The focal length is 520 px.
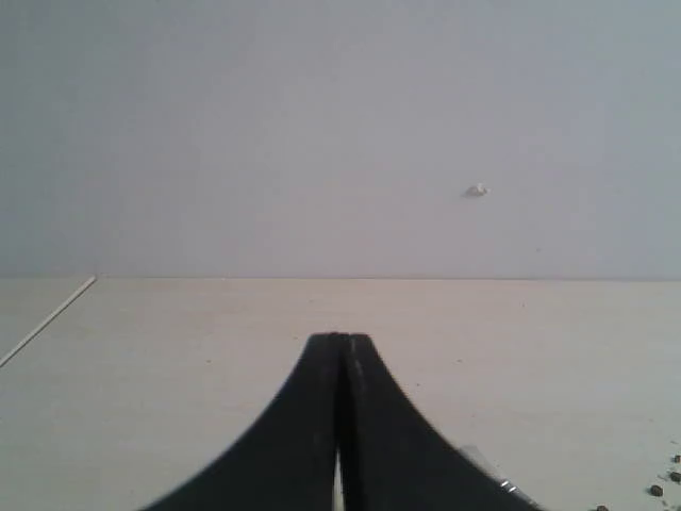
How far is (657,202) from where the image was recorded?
65.2cm

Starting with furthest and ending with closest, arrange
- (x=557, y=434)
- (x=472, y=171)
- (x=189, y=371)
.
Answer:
(x=472, y=171)
(x=189, y=371)
(x=557, y=434)

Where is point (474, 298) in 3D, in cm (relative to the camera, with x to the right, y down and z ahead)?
(16.8, 8.3, 65.1)

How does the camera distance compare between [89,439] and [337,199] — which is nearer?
[89,439]

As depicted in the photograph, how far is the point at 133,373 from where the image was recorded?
1.682 feet

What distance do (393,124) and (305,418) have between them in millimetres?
567

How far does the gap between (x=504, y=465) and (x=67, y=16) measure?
24.21 inches

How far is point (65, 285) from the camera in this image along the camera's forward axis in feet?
2.30

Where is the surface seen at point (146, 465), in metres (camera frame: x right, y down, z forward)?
(-0.146, 0.178, 0.401)

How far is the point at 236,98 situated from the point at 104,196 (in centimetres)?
21.7

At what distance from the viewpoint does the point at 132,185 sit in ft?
2.17

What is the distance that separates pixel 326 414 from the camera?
82 millimetres

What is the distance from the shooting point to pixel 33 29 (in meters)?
0.58

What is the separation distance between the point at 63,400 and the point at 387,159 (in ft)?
1.39

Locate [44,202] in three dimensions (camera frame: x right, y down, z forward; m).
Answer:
(-0.375, -0.036, 0.675)

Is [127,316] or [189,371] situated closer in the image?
[189,371]

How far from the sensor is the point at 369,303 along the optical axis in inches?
25.14

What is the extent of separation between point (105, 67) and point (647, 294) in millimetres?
702

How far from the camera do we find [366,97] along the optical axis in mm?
609

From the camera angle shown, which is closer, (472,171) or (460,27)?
(460,27)

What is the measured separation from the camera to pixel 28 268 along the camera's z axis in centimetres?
71.9

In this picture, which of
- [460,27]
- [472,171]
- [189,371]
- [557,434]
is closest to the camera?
[557,434]

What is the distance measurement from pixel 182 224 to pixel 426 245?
1.045 feet
